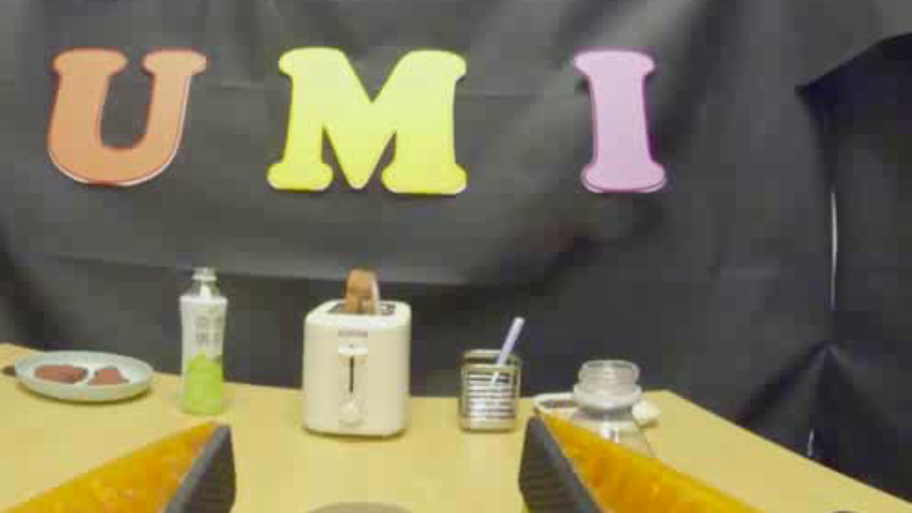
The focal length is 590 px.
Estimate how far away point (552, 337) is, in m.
0.953
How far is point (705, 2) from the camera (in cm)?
98.2
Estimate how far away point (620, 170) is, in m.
0.978
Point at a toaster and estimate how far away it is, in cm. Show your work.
Position in the image: (357, 366)
Opposite edges: (304, 366), (409, 368)
Size in the image = √((409 - 304)² + (368 - 366)²) = 105 px
Physical size ≈ 12.1 cm
Depth = focal length × physical size / size in the image = 590 × 12.1 / 105 = 68.0 cm
